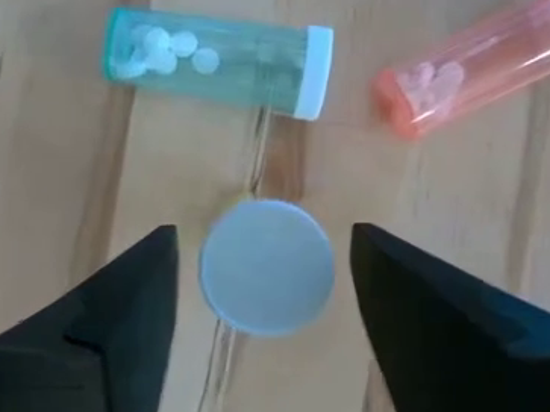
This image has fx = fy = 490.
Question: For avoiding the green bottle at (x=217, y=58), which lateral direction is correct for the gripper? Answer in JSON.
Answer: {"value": "right"}

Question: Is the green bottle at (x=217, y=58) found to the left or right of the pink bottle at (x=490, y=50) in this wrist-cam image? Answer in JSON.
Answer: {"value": "left"}

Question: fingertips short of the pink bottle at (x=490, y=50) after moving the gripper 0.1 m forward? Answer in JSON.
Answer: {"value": false}

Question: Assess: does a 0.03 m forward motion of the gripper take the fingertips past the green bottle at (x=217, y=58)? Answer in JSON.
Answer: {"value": false}

